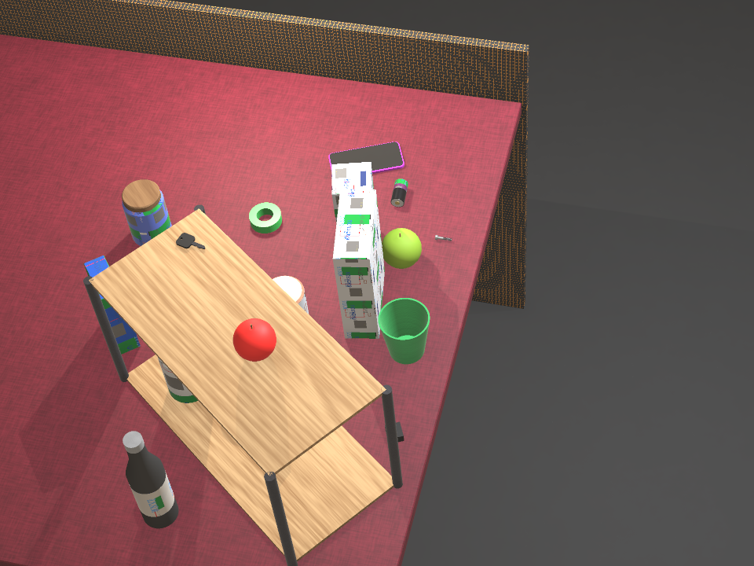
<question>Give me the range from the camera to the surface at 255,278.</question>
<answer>7.7 ft</answer>
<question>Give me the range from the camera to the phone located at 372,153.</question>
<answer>9.4 ft</answer>
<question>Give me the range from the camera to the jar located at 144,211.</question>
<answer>8.8 ft</answer>
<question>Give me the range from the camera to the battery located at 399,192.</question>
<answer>9.1 ft</answer>
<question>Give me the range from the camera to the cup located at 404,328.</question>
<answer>8.5 ft</answer>
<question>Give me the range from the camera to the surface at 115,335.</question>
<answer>8.5 ft</answer>
